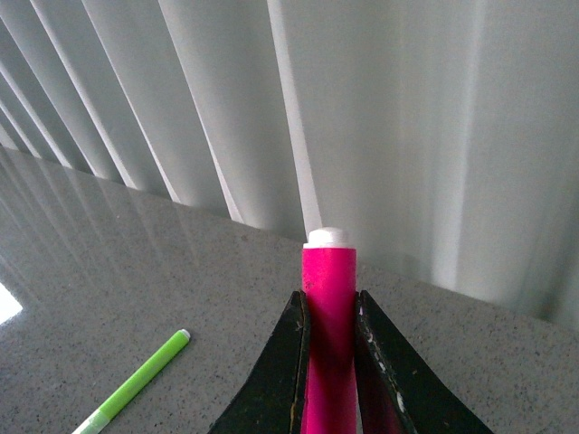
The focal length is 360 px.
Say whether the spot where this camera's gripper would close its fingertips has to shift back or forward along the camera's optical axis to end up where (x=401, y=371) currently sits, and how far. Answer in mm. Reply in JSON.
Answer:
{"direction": "back", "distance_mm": 33}

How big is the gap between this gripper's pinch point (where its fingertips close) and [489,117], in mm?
220

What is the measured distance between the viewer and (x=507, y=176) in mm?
276

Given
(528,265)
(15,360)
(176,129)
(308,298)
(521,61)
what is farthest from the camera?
(176,129)

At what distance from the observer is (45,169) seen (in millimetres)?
944

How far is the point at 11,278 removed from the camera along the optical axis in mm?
544

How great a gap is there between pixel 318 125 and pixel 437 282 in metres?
0.212

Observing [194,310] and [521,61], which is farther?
[194,310]

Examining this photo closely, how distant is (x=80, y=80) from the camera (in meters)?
0.571

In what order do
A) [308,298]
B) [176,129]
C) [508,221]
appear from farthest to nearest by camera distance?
[176,129]
[508,221]
[308,298]

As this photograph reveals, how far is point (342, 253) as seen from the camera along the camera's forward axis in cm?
9.3

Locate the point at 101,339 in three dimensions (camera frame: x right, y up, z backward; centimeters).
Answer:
(-21.3, -13.4, -40.4)

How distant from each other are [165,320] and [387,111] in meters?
0.330

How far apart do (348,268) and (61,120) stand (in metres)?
0.861

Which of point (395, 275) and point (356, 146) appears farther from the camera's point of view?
point (395, 275)

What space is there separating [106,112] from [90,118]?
0.262 ft

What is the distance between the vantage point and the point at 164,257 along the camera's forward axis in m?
0.514

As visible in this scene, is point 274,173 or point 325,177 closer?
point 325,177

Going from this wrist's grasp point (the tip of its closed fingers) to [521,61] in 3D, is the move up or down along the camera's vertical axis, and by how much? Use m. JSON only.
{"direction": "up", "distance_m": 0.124}

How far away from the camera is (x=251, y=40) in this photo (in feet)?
1.218

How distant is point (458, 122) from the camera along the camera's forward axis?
264mm

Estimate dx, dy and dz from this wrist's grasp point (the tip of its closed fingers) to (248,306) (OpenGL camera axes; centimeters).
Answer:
(-5.5, -7.5, -31.0)

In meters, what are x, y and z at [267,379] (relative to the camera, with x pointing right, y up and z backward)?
(-0.004, -0.029, -0.065)

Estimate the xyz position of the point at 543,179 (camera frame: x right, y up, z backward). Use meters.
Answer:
(0.196, 0.032, -0.276)

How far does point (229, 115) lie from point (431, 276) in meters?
0.303

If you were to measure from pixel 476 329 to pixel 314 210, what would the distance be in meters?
0.207

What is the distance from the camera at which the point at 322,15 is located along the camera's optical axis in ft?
0.972
